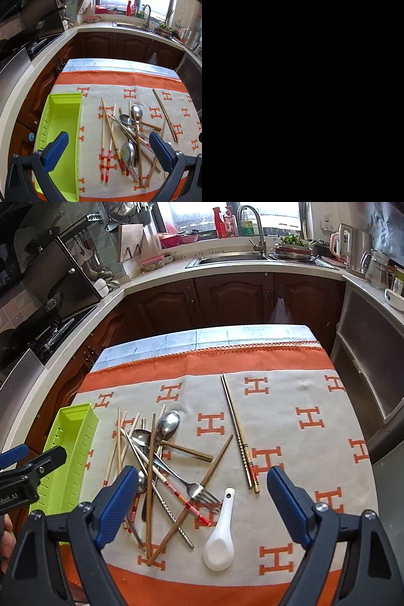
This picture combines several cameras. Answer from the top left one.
lens-to-stove at 35,46 distance:
428 mm
the stove at 35,46 → the spot at pixel 112,34 length:
615 mm
range to the empty lime-green tray at 61,124:
270 mm
how much farther the orange-and-cream cloth at 155,99 is than the spot at pixel 129,179:
147 mm
the sink at 131,26 distance from viewpoint:
828 mm
the spot at pixel 104,116 observed depth:
286 mm
the spot at pixel 66,85 depth estimate:
362 mm
range to the spot at pixel 106,85:
361 mm
